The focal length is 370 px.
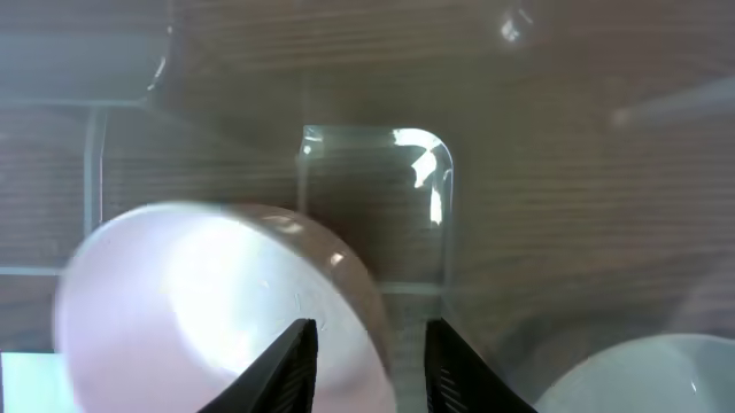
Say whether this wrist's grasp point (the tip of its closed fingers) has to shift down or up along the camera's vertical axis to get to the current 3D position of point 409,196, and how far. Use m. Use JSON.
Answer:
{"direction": "up", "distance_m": 0.039}

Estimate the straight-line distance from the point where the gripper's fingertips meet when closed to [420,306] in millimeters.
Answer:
89

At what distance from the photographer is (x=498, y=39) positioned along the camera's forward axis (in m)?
0.171

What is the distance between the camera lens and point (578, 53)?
169 mm

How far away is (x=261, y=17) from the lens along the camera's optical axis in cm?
17.6

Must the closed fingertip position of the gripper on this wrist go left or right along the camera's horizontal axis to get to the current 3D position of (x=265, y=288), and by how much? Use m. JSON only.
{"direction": "left", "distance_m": 0.045}

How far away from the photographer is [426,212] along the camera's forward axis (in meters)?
0.176

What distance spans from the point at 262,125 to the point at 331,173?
1.59 inches

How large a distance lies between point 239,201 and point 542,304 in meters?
0.153

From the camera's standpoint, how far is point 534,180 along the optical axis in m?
0.173

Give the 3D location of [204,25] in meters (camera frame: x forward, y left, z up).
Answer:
(0.177, 0.076, 0.086)

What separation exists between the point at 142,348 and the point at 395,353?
0.368ft

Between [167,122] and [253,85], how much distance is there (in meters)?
0.046

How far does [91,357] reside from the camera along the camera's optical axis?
5.59 inches

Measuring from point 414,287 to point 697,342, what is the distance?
0.134 m

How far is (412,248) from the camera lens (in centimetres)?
17.7

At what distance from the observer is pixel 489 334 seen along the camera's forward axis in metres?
0.177

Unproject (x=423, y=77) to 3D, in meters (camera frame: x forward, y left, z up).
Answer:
(0.174, -0.028, 0.060)

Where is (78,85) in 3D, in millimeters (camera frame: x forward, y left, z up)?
(182, 141, 59)

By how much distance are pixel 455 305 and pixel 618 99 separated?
121 millimetres

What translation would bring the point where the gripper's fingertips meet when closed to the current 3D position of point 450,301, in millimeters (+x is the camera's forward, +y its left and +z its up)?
(82, -41, -11)

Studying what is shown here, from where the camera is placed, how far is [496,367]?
17.7cm
